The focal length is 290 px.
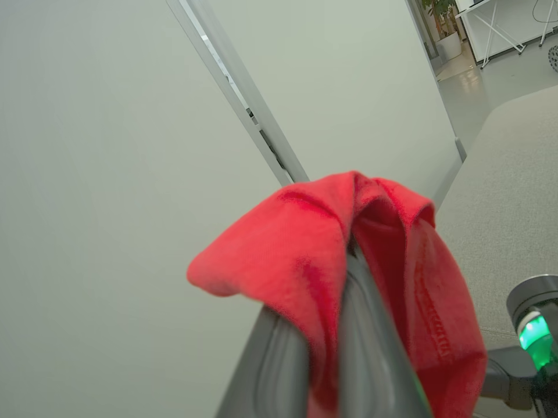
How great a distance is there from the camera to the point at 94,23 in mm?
525

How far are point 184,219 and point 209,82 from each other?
300 millimetres

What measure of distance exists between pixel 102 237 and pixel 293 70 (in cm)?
59.0

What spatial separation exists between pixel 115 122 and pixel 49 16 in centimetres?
19.0

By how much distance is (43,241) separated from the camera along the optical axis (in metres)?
0.470

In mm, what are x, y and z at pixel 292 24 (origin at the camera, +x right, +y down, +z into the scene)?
(38, -496, 763)

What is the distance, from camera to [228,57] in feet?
2.156

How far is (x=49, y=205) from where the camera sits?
0.478m

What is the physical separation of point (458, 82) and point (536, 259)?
351.0 centimetres

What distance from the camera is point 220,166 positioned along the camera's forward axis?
2.107 feet

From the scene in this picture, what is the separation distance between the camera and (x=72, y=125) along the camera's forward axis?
1.641 feet

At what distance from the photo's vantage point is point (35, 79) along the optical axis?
0.476 m

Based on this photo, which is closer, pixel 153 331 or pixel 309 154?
pixel 153 331

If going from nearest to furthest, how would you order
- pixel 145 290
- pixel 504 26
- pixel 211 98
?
pixel 145 290, pixel 211 98, pixel 504 26

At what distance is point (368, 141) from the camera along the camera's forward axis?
0.916m

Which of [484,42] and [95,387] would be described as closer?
[95,387]

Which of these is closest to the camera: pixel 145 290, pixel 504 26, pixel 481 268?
pixel 481 268

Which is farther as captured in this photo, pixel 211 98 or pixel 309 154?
pixel 309 154

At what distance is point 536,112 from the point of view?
2.666 feet

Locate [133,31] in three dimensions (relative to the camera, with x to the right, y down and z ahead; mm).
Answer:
(-270, -333, 560)

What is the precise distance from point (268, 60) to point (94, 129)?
42.3 cm

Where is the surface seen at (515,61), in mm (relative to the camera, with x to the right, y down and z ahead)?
(2338, -1490, 2496)

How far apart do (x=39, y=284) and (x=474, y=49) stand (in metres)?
4.160
